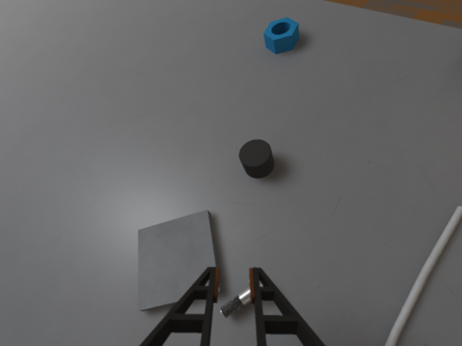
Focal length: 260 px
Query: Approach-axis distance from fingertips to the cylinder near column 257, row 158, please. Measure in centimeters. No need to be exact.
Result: 10
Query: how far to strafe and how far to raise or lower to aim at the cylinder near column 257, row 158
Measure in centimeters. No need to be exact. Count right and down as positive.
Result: (+2, -2)
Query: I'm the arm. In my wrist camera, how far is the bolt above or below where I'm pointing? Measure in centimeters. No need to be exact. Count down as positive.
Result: +5
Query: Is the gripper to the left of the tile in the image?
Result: Nope
